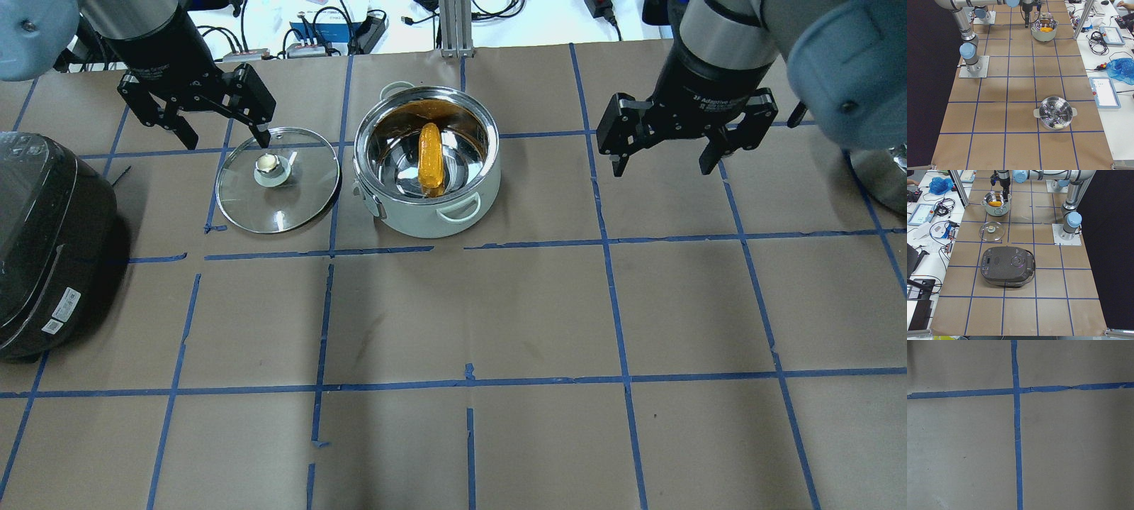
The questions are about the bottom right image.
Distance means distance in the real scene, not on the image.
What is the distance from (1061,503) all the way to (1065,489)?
0.084ft

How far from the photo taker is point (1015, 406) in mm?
474

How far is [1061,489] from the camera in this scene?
501 mm

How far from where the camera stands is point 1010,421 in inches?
18.76

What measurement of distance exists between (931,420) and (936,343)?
12.7 centimetres

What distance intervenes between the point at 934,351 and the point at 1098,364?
0.891 feet

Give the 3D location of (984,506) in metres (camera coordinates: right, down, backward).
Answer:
(-0.064, 0.146, -0.493)

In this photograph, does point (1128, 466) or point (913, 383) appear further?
point (1128, 466)

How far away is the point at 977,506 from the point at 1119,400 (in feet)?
1.016

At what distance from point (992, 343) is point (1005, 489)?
0.251m

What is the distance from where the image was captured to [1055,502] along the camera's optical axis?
504 millimetres

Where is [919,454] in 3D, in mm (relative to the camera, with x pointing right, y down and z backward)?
(-175, 52, -469)

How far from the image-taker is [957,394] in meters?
0.462

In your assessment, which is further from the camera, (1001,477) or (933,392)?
(1001,477)

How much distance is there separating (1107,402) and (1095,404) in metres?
0.020

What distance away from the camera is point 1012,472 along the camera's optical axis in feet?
1.604

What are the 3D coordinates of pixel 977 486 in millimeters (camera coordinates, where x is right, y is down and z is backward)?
(-77, 109, -487)

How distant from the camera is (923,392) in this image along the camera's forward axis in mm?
456

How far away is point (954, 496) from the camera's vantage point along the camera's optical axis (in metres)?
0.485

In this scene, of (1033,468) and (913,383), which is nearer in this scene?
(913,383)

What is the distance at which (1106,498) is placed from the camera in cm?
51.1
